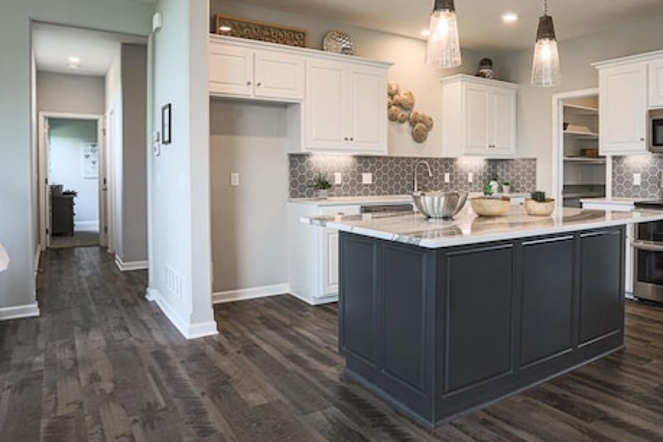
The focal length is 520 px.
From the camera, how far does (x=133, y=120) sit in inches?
255

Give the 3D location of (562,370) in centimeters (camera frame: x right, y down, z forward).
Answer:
(133, 86, 294)

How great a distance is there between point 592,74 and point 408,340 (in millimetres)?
4248

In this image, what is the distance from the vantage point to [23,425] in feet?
8.45

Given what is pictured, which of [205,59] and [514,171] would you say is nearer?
[205,59]

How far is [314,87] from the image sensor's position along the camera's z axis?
4673 millimetres

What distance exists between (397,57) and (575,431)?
4.25 meters

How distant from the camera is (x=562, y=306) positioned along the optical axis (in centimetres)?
288

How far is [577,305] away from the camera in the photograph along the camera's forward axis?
2956 millimetres

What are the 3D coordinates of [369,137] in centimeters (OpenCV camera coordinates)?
(37, -82, 503)

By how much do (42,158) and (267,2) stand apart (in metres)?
5.12

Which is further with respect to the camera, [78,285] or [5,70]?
[78,285]

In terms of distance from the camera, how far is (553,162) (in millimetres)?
5728

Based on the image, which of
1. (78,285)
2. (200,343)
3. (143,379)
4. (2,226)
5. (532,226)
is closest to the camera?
(532,226)

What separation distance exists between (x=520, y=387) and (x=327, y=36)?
365cm

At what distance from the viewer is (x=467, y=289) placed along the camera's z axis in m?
2.43

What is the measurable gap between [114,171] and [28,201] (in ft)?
9.77

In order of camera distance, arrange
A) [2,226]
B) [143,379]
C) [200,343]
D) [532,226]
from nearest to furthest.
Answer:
1. [532,226]
2. [143,379]
3. [200,343]
4. [2,226]

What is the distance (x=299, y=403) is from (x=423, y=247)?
1.05m

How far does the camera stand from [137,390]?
293 centimetres

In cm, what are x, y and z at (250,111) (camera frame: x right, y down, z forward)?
(-73, -100, 476)

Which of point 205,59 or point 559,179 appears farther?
point 559,179

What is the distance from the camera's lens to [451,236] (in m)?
2.19
